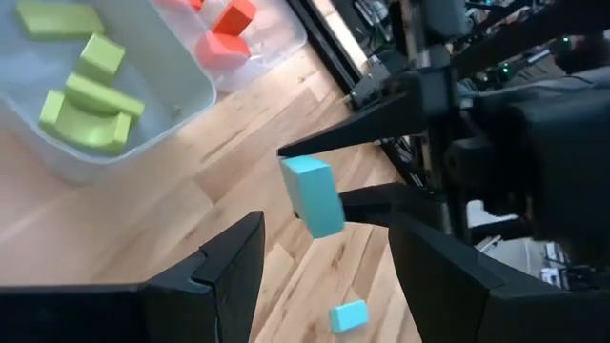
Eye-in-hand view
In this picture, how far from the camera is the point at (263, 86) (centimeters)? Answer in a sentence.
Measured from the camera, the point at (263, 86) is 45.9 cm away.

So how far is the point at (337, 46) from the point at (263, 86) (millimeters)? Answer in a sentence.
A straight line from the point at (337, 46) to the point at (263, 86) would be 241 mm long.

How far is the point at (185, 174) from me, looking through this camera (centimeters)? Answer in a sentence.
From the lens, the point at (185, 174) is about 33.0 cm away.

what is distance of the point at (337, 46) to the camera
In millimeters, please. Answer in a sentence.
The point at (337, 46) lies at roughly 620 mm from the camera.

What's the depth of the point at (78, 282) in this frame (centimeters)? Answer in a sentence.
The point at (78, 282) lies at roughly 24.0 cm from the camera.

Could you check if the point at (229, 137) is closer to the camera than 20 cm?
no

